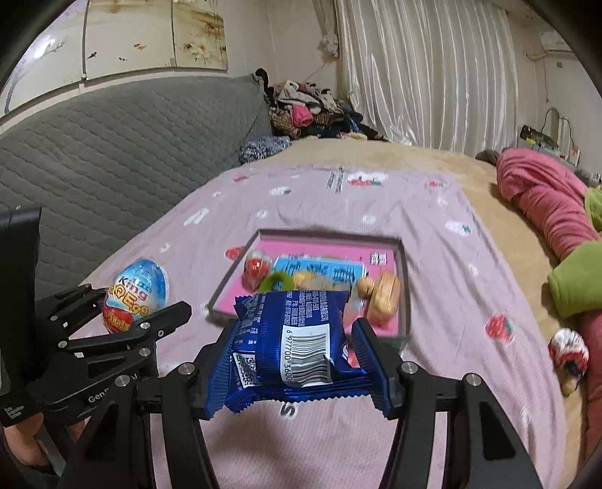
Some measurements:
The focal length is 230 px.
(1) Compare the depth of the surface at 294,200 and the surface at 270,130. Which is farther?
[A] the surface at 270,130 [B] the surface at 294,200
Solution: A
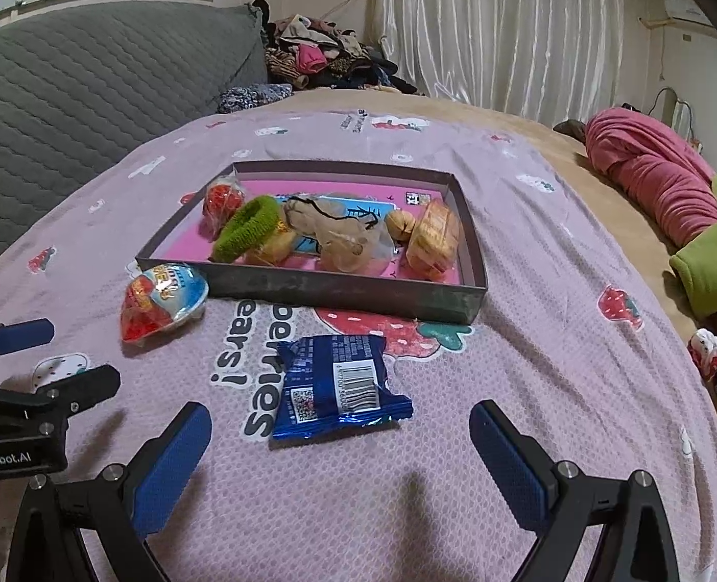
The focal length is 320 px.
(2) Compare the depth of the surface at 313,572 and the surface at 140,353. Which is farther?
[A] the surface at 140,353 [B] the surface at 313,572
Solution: A
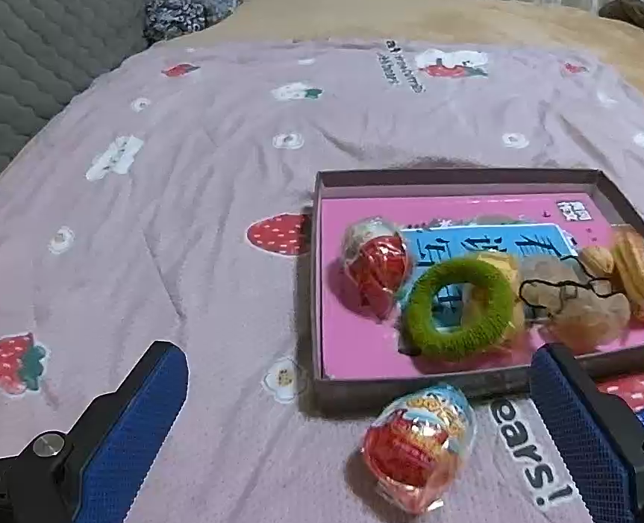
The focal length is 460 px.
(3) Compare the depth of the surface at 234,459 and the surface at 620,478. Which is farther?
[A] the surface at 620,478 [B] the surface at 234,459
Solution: B
